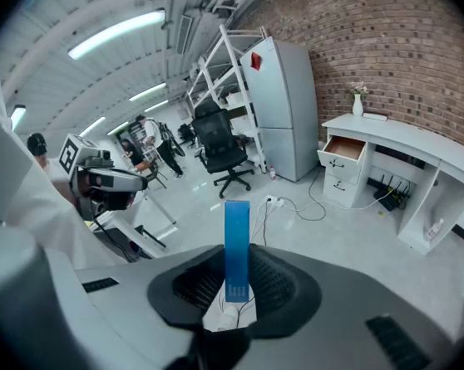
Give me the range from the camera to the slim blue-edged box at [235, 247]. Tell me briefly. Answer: 0.10 metres or so.
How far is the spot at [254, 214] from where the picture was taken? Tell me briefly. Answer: 1.40 metres.
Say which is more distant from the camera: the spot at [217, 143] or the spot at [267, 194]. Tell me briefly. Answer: Looks like the spot at [217, 143].
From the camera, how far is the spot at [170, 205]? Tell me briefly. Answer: Roughly 2.16 metres.
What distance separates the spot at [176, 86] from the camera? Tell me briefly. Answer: 4.66 metres or so.
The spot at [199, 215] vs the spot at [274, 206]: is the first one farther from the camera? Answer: Yes
